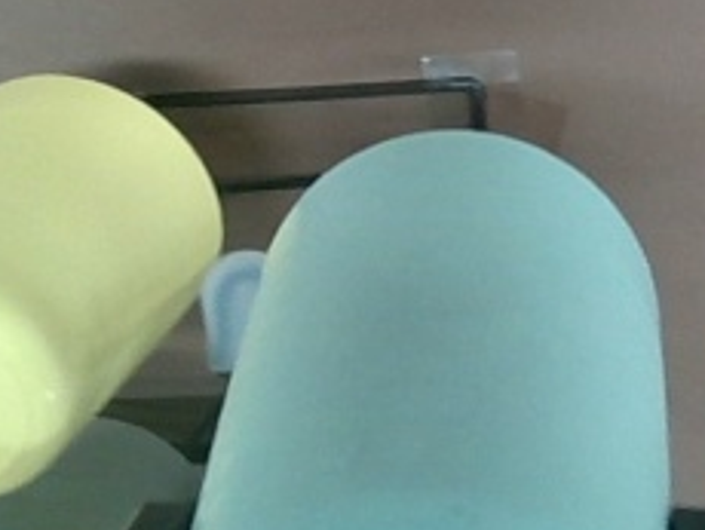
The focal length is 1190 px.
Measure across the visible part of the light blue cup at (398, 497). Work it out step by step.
Physical span ≈ 5.5 cm
Opposite edges: (203, 497), (669, 497)
Span in pixels = 669 − 203 = 466 px
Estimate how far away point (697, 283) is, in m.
0.400
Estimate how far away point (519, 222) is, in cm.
17.7
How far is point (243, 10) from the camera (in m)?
0.378
